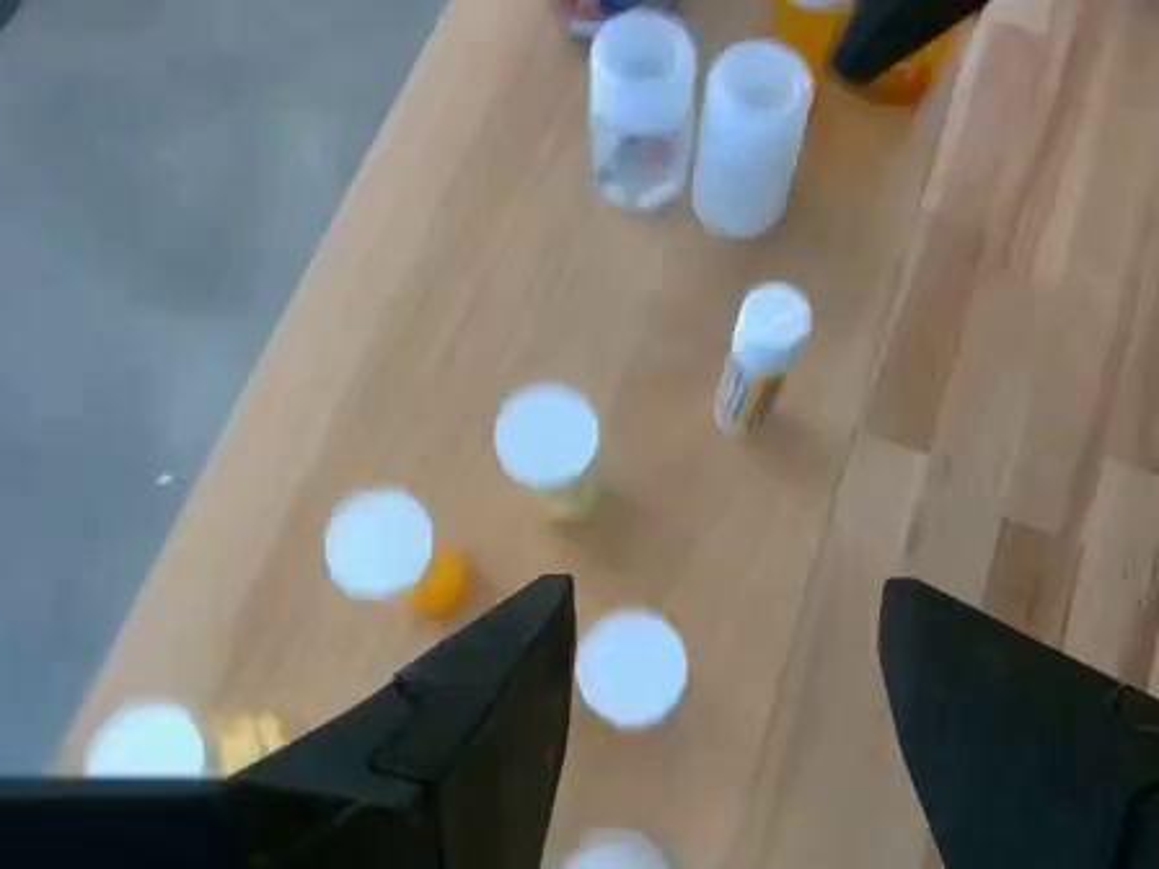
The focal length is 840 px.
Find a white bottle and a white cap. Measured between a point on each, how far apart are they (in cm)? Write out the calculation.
White bottle: at (756, 99), depth ≈ 24.9 cm
White cap: at (379, 541), depth ≈ 20.4 cm
Offset across the image ≈ 16.0 cm
Depth offset = 24.9 - 20.4 = 4.5 cm
Distance = √(offset across the image² + depth offset²) = √(16.0² + 4.5²) = 16.6 cm
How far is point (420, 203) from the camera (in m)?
0.300
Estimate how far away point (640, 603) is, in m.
0.261
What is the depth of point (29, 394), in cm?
130.9
